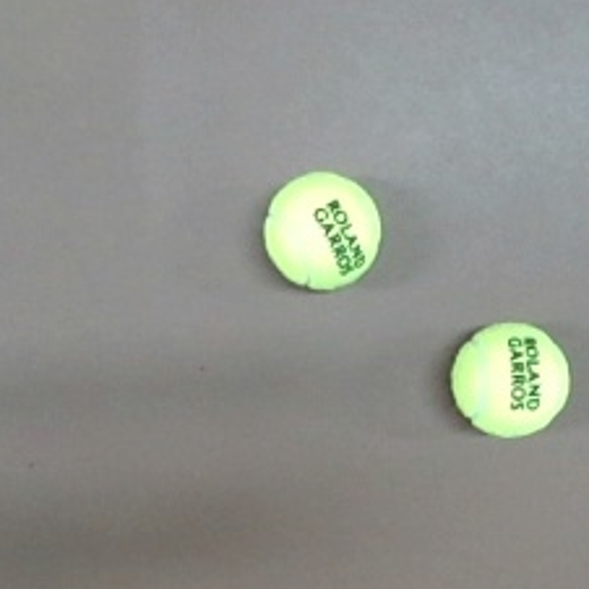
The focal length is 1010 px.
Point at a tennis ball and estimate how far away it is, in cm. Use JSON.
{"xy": [324, 220], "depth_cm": 57.1}
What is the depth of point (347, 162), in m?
0.623
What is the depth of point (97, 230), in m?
0.633
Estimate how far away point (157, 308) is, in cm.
64.1
